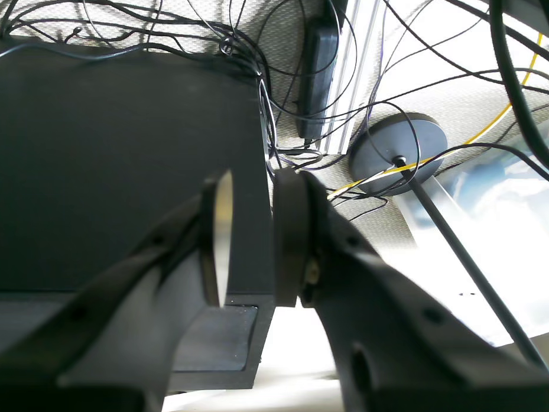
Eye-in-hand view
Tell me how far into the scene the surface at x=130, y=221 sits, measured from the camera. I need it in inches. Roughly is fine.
10 inches
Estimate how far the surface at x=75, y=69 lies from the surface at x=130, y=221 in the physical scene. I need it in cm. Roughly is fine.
34 centimeters
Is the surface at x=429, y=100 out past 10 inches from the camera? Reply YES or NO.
YES
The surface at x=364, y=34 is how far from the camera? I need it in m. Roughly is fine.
0.55 meters
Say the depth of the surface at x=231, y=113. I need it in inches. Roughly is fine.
17 inches
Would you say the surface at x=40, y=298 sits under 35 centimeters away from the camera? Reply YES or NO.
YES
